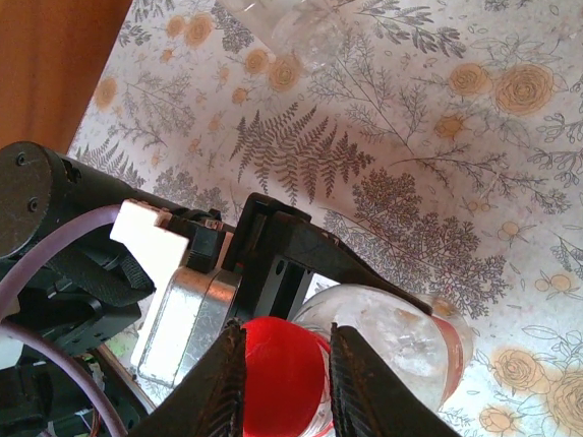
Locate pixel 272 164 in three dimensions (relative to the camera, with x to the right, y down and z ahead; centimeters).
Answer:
(-2.0, -5.4, 39.7)

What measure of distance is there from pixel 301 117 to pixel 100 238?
0.811 ft

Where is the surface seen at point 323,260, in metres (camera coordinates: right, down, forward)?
(0.015, 0.020, 0.192)

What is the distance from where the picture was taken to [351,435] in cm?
7.9

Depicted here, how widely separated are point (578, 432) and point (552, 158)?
18.3cm

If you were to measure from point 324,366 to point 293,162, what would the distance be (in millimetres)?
300

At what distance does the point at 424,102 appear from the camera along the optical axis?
0.331 meters

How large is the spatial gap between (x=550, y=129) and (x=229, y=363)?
304mm

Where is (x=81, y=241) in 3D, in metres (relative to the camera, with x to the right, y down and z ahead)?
(-0.099, 0.011, 0.183)

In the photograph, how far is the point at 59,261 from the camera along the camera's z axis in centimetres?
17.1

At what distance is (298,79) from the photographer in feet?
1.290

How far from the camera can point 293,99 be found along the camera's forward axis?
39.3cm

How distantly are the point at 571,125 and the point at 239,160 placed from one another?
28.7 centimetres

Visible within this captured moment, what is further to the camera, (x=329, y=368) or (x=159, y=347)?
(x=159, y=347)

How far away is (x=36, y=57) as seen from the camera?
0.539 m

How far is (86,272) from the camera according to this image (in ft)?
0.595

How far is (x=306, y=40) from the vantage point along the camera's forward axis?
0.381 m

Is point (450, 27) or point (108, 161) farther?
point (108, 161)

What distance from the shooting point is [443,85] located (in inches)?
12.79

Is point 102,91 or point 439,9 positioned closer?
point 439,9

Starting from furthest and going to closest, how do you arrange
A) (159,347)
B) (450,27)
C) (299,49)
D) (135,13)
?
(135,13) > (299,49) > (450,27) > (159,347)

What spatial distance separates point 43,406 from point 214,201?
27.9cm

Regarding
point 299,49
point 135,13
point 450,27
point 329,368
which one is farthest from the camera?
point 135,13
